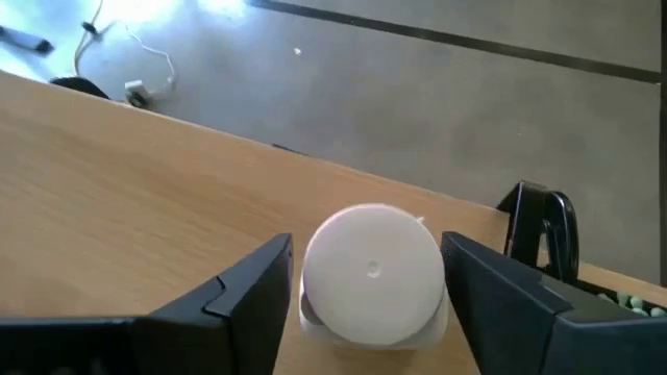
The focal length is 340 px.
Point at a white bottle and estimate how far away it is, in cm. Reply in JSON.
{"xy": [373, 300], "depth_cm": 8.6}
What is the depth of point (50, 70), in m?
1.657
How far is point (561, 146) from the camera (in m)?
1.299
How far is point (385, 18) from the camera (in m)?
1.686
